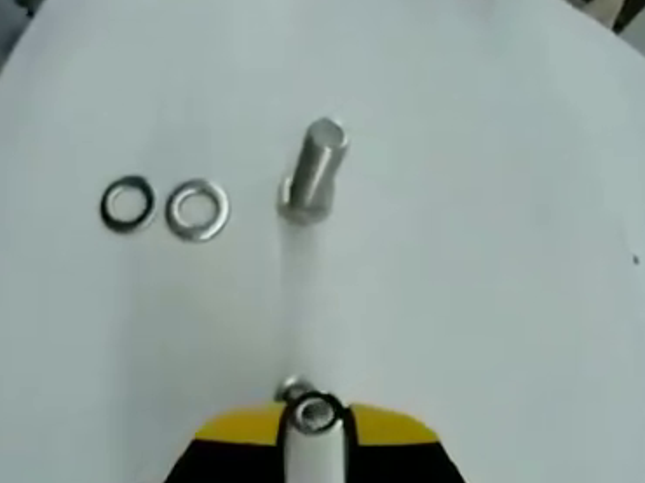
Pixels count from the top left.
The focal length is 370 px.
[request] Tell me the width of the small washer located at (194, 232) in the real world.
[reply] 35 millimeters
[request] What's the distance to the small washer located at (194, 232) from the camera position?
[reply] 191 millimeters
